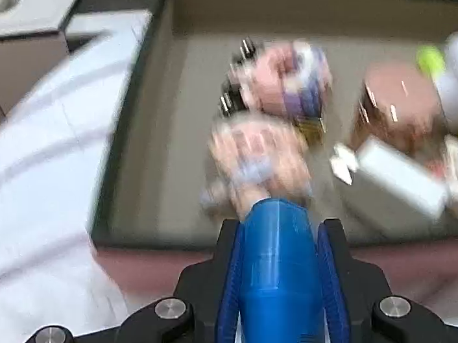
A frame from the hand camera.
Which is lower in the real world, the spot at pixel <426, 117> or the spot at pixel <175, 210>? spot at pixel <175, 210>
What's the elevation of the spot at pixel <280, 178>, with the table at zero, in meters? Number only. 0.053
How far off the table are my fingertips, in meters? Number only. 0.077
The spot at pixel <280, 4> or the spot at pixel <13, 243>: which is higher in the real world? spot at pixel <280, 4>
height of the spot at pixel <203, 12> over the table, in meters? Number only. 0.017
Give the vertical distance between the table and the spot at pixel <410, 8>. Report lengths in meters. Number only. 0.028
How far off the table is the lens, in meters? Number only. 0.197
